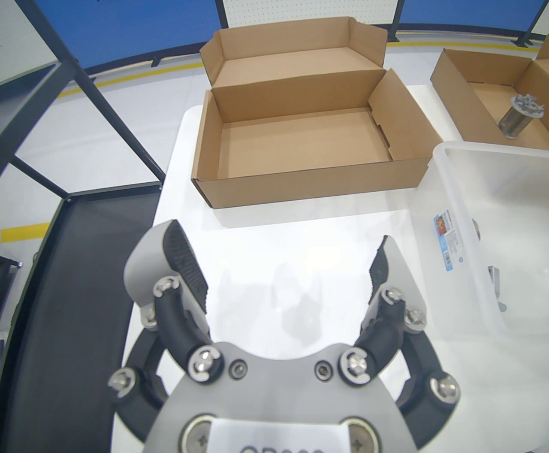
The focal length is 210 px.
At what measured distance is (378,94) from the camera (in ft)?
1.149

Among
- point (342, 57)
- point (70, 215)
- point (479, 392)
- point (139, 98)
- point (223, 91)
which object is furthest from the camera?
point (139, 98)

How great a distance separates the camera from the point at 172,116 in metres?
1.254

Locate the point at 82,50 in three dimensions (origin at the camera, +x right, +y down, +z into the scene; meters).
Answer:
(-1.431, -1.336, 1.362)

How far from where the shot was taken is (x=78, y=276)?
1.586 feet

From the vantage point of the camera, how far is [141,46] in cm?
142.3

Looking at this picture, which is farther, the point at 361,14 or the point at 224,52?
the point at 361,14

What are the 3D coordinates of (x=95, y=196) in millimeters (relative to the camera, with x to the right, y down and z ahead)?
(-530, -94, 587)

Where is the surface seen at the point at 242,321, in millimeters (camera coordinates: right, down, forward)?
(-34, 108, 238)

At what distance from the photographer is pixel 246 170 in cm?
33.6

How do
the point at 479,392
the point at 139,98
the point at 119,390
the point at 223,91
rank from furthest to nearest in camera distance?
the point at 139,98 > the point at 223,91 > the point at 479,392 > the point at 119,390

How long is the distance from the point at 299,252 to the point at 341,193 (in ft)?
0.351

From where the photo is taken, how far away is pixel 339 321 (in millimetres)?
229

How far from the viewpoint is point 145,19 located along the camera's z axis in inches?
50.73

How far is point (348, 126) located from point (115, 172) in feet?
3.988

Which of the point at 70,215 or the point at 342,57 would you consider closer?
the point at 342,57

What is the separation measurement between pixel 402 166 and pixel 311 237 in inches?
5.68

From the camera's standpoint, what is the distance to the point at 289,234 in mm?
279

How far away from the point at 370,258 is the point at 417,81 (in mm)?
1657

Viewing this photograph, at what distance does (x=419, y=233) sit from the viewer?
0.255 m

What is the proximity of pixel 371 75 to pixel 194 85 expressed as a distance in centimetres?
147.2

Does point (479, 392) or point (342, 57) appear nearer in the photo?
point (479, 392)

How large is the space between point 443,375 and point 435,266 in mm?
199
